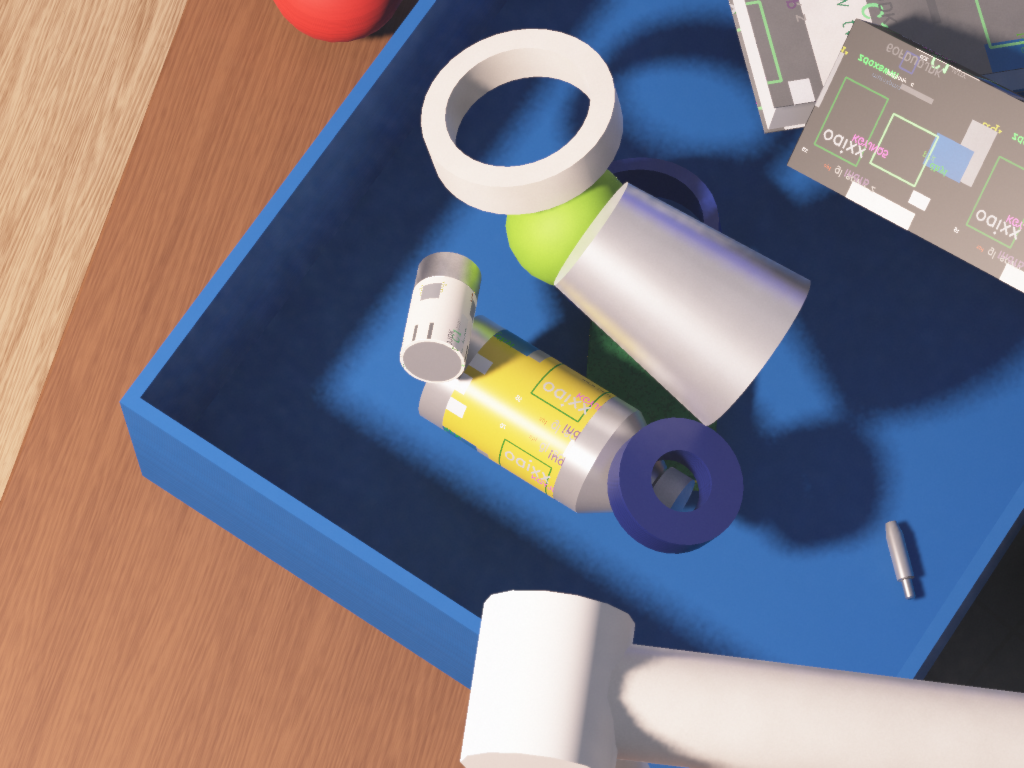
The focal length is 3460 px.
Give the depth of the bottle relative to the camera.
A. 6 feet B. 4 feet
A.

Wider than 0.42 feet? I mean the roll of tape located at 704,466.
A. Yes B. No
B.

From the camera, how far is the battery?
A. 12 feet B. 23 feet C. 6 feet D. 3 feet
C.

